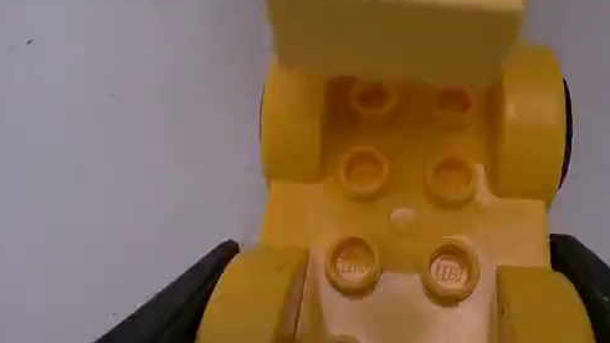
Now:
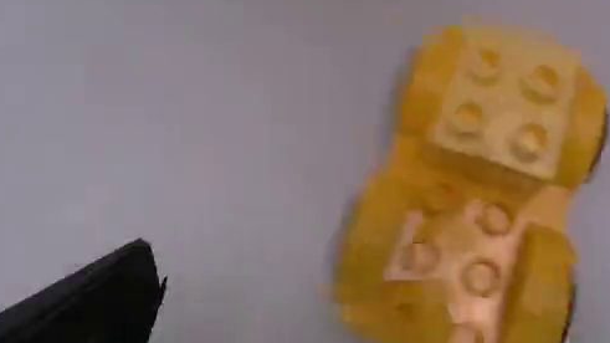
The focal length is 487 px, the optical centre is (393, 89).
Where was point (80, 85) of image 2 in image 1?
out of view
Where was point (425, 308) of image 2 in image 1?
out of view
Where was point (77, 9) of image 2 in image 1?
out of view
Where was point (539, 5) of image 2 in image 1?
out of view
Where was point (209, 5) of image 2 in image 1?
out of view
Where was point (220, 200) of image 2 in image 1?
out of view
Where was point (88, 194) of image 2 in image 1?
out of view
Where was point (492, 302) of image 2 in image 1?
out of view
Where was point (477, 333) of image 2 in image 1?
out of view
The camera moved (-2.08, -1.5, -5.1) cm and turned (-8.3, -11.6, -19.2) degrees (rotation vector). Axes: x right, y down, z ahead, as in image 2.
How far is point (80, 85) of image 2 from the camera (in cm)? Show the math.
Match in image 1: out of view, so can't triangulate
Estimated depth ≈ 17.5 cm
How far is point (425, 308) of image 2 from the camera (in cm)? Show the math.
Match in image 1: out of view, so can't triangulate
Estimated depth ≈ 12.5 cm
